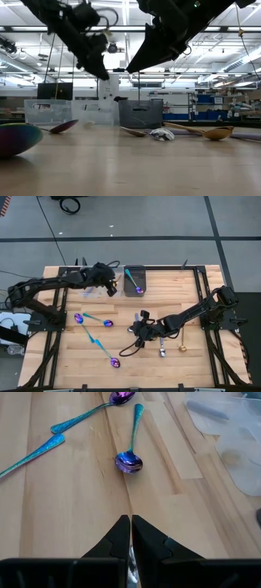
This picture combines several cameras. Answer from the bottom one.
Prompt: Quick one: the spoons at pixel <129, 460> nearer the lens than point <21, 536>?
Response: No.

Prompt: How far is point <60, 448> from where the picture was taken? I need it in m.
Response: 0.267 m.

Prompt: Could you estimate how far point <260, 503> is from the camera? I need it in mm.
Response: 300 mm.

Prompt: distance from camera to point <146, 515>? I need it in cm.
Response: 24.0 cm.

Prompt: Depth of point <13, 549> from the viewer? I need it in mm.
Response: 180 mm.

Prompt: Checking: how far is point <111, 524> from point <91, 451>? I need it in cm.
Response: 12.4 cm.

